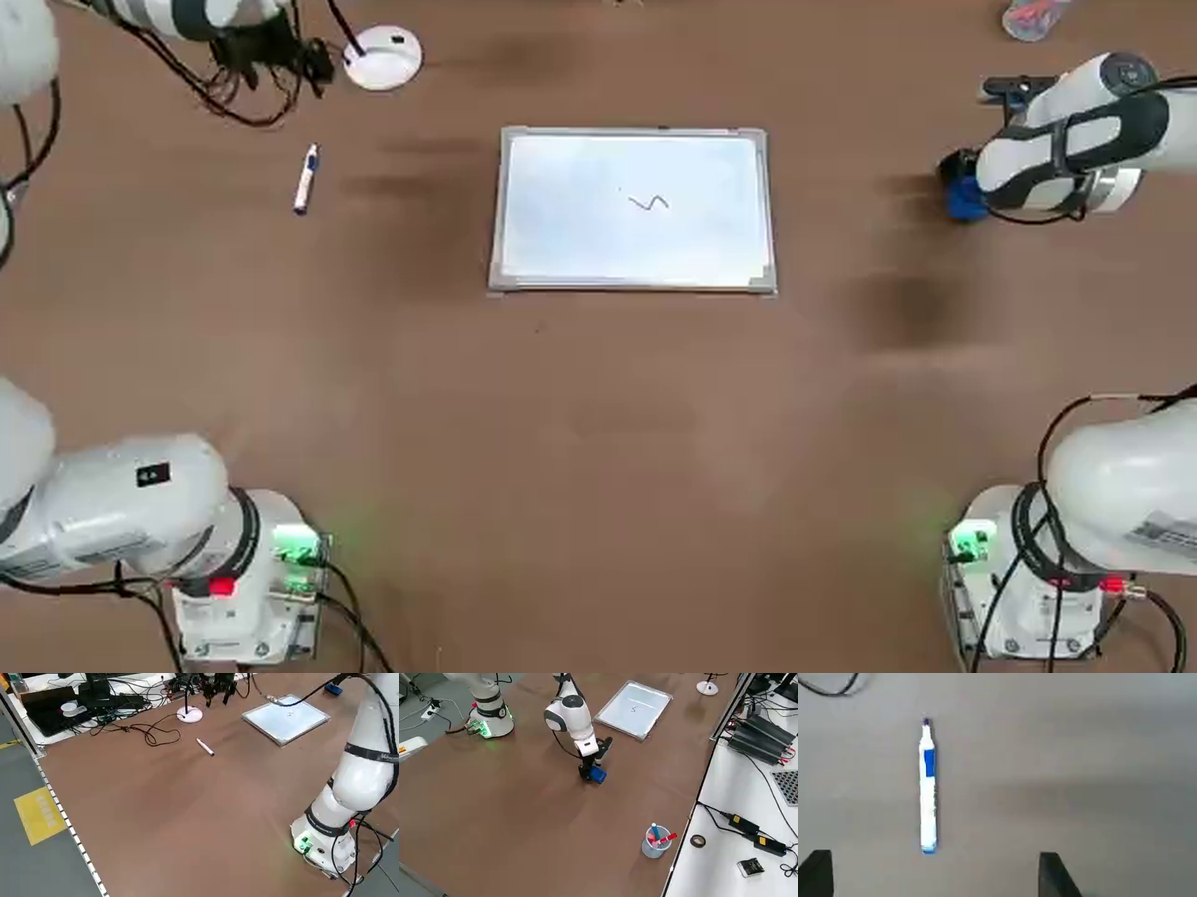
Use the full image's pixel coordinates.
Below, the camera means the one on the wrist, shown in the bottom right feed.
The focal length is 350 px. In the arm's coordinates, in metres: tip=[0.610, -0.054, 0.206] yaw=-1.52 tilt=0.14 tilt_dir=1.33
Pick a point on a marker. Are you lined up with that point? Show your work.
Marker: pixel (928, 801)
Spot straight below the gripper: (977, 776)
Gap right in the picture ≈ -0.048 m
Gap up in the picture ≈ -0.027 m
Picture right, in the arm's axes = (cos(yaw), sin(yaw)) = (cos(-1.52), sin(-1.52)) = (0.051, -0.999)
Picture up, in the arm's axes = (-sin(yaw), cos(yaw)) = (0.999, 0.051)
Move = gap right * picture right + gap up * picture up = -0.048 * (0.051, -0.999) + (-0.027) * (0.999, 0.051) = (-0.029, 0.047) m
New position = tip + move = (0.610, -0.054) + (-0.029, 0.047) = (0.581, -0.007) m
Distance to move = sqrt((-0.029)^2 + 0.047^2) = 0.055 m
Lined up (within 0.02 m)? 0.055 >= 0.02, so no
